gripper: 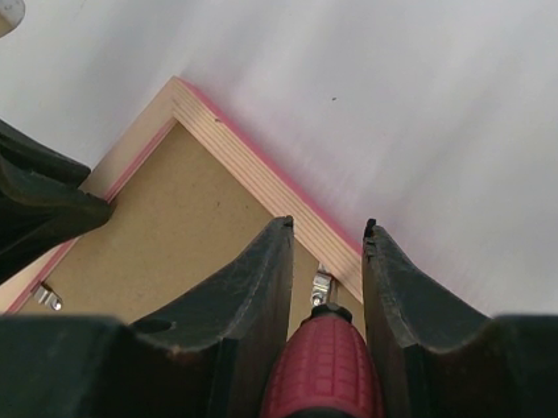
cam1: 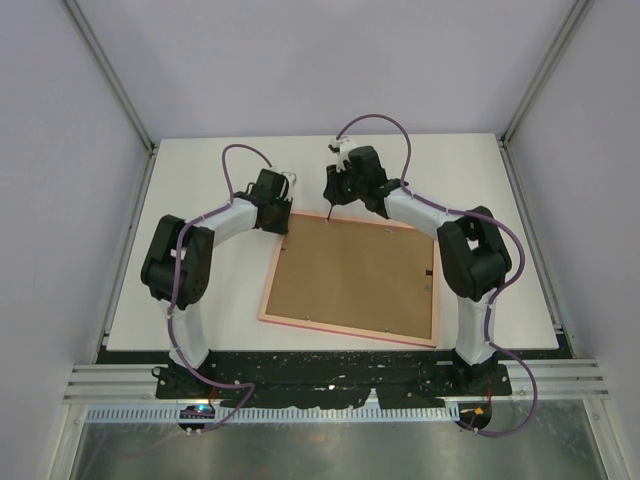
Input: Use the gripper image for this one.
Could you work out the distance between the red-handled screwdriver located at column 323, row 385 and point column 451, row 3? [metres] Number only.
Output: 0.196
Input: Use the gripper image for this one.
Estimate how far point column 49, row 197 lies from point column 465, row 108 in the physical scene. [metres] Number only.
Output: 0.176
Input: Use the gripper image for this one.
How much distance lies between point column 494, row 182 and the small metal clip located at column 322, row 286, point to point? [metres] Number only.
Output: 0.089
